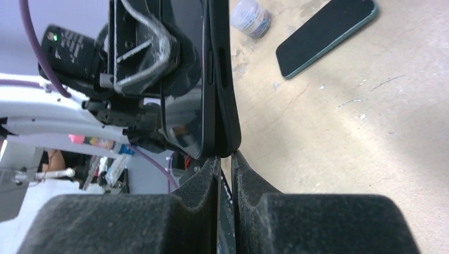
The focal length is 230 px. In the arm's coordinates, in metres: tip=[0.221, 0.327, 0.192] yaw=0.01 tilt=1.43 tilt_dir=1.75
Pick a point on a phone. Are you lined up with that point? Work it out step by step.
Phone: pixel (343, 15)
Spot straight below the gripper: (350, 190)
Error right in the image ~ 0.051 m, after correcting for the viewing angle (in raw pixels, the point is left of the landing spot)
Error up in the image ~ 0.218 m
Image right, in the arm's axes = (cos(yaw), sin(yaw)) = (cos(0.01), sin(0.01)) = (1.000, 0.010)
Image up, in the arm's axes = (-sin(yaw), cos(yaw)) = (-0.010, 1.000)
Move = error right * image right + error up * image up = 0.051 * (1.000, 0.010) + 0.218 * (-0.010, 1.000) = (0.049, 0.219) m
Goal = tip + move = (0.221, 0.327) + (0.049, 0.219) = (0.270, 0.546) m
Distance to move = sqrt(0.049**2 + 0.219**2) = 0.224 m
Lined up (within 0.02 m)? 0.224 >= 0.02, so no
